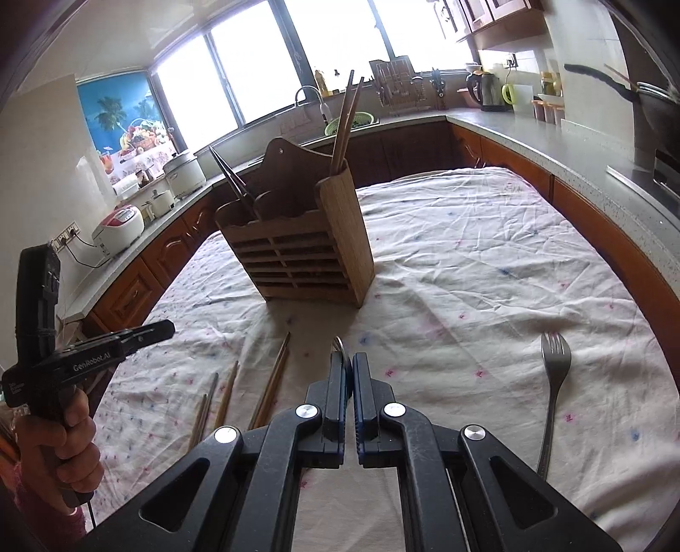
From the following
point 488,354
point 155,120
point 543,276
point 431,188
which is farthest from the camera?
point 155,120

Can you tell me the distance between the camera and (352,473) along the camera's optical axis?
0.508 ft

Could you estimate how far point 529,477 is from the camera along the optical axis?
4.1cm

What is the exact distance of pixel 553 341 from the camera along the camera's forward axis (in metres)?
0.170

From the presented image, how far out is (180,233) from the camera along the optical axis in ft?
3.855

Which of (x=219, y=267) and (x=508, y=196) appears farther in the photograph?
(x=219, y=267)

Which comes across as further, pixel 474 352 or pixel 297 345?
pixel 297 345

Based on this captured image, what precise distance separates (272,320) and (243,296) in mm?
91

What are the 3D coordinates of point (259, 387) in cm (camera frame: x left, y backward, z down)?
(8.4, -23.7, 9.4)

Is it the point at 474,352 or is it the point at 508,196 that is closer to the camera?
the point at 474,352

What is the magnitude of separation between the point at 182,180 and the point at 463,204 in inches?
69.58

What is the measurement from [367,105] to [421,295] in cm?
173.3

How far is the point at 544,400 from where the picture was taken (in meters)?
0.142

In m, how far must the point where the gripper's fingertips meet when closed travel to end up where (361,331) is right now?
0.127

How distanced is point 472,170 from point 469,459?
0.567 m

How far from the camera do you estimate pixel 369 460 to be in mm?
66

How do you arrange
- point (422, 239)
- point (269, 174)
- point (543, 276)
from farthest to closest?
1. point (422, 239)
2. point (269, 174)
3. point (543, 276)

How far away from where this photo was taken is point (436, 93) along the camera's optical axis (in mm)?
1199

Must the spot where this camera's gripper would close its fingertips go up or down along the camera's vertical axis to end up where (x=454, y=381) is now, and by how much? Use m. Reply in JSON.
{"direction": "down", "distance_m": 0.034}

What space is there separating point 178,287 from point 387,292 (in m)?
0.452

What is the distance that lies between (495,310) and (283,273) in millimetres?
227

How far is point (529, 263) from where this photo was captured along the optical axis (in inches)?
9.60

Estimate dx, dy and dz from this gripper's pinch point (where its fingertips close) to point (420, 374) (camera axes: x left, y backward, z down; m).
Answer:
(-0.060, -0.072, 0.031)

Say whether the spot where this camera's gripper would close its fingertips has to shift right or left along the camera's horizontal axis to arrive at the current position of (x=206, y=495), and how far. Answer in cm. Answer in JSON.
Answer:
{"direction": "left", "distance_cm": 3.3}

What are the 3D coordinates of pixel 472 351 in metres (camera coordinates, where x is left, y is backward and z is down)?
(-0.108, -0.199, 0.050)

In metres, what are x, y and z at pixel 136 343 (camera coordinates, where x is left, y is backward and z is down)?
(0.172, -0.162, 0.043)

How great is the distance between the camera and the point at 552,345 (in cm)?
16.7
